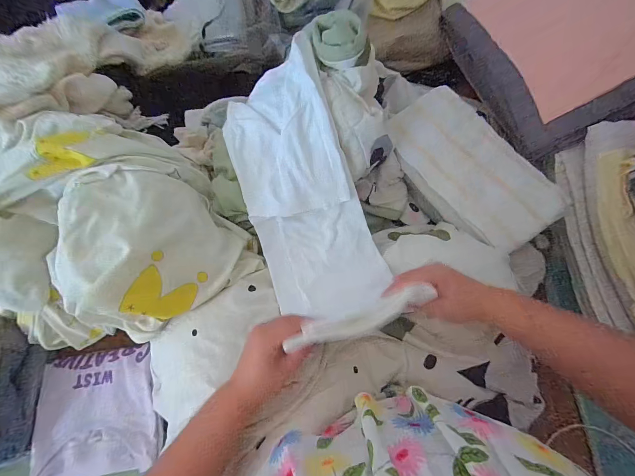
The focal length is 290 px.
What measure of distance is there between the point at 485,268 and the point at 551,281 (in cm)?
23.5

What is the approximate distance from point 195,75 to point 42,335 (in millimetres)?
664

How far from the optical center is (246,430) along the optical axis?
335 millimetres

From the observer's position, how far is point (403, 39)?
69.2 cm

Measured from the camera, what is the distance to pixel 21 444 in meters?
0.52

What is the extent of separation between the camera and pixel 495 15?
2.628ft

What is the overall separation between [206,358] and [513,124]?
2.417ft

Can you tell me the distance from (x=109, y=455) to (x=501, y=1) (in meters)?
1.38

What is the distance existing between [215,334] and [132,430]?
1.054 feet

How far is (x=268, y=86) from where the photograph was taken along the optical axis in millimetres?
511

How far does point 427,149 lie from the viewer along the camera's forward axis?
1.789ft

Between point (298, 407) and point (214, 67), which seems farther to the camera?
point (214, 67)

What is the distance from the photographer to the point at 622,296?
0.46 m

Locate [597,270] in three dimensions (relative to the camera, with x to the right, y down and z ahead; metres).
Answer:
(0.479, 0.056, 0.492)

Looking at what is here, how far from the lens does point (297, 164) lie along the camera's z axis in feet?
1.58

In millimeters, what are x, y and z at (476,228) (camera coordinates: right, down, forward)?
(276, -16, 501)

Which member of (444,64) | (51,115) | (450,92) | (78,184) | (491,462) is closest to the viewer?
(491,462)

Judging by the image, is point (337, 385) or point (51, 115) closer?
point (337, 385)

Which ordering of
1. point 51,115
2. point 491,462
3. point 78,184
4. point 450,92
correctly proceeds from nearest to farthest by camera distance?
point 491,462
point 78,184
point 51,115
point 450,92

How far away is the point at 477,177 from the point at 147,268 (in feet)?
1.83

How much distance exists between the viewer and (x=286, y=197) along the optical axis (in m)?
0.49

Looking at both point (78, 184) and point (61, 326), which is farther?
point (61, 326)

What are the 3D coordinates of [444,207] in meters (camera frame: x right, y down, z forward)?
(0.237, -0.056, 0.537)
